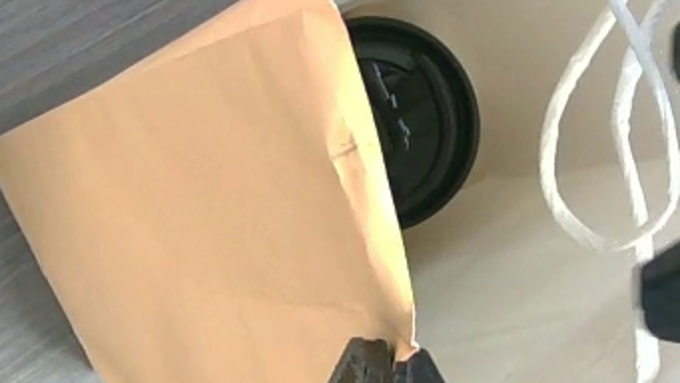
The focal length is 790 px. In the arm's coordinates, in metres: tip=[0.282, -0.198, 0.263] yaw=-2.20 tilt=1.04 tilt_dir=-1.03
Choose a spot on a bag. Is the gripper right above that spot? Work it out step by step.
Bag: at (202, 202)
Where the gripper would land: (93, 315)
Gap right in the picture: about -0.023 m, after correcting for the viewing angle (in raw pixels, the point is right of the landing spot)
Gap up in the picture: about 0.030 m
Picture right, in the arm's axes = (cos(yaw), sin(yaw)) = (cos(-2.20), sin(-2.20)) = (-0.589, -0.808)
Picture up, in the arm's axes = (-sin(yaw), cos(yaw)) = (0.808, -0.589)
Move = gap right * picture right + gap up * picture up = -0.023 * (-0.589, -0.808) + 0.030 * (0.808, -0.589) = (0.038, 0.001) m
New position = tip + move = (0.282, -0.198) + (0.038, 0.001) = (0.320, -0.197) m
Distance to move = sqrt(0.038^2 + 0.001^2) = 0.038 m
Lined up (within 0.02 m)? 0.038 >= 0.02, so no
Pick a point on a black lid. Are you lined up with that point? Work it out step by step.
Black lid: at (419, 92)
Where the gripper would land: (93, 315)
Gap right in the picture: about 0.093 m
Gap up in the picture: about 0.088 m
Picture right, in the arm's axes = (cos(yaw), sin(yaw)) = (cos(-2.20), sin(-2.20)) = (-0.589, -0.808)
Picture up, in the arm's axes = (-sin(yaw), cos(yaw)) = (0.808, -0.589)
Move = gap right * picture right + gap up * picture up = 0.093 * (-0.589, -0.808) + 0.088 * (0.808, -0.589) = (0.016, -0.127) m
New position = tip + move = (0.282, -0.198) + (0.016, -0.127) = (0.298, -0.325) m
Distance to move = sqrt(0.016^2 + (-0.127)^2) = 0.128 m
Lined up (within 0.02 m)? 0.128 >= 0.02, so no
